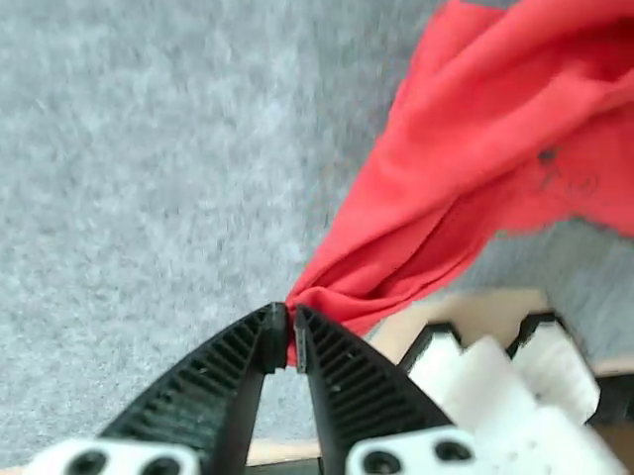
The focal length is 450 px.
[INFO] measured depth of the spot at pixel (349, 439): 0.08 m
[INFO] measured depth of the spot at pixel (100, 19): 0.16 m
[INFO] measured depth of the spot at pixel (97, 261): 0.20 m
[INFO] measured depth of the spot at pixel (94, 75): 0.17 m
